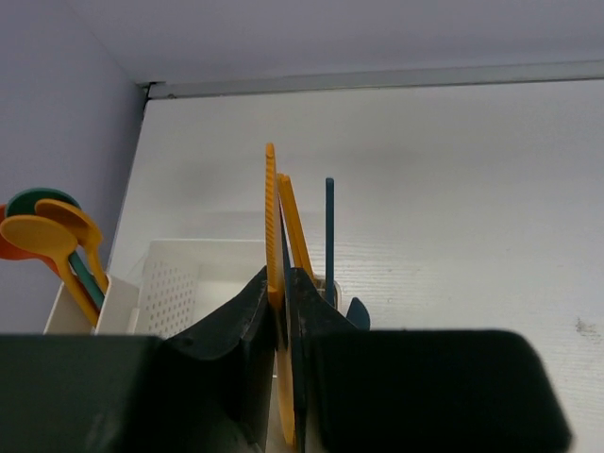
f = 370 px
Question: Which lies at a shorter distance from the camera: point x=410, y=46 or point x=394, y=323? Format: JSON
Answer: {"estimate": "point x=394, y=323"}

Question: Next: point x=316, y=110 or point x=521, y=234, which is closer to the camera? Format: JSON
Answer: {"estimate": "point x=521, y=234"}

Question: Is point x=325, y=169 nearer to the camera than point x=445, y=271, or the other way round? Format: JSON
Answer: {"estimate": "point x=445, y=271"}

